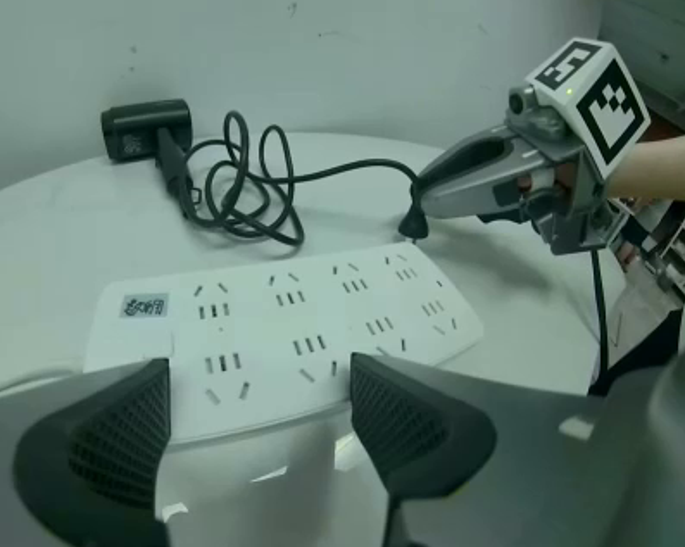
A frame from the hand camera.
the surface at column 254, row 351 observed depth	11 cm
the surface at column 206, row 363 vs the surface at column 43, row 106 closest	The surface at column 206, row 363
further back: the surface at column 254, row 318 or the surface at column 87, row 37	The surface at column 87, row 37
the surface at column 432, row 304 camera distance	15 cm
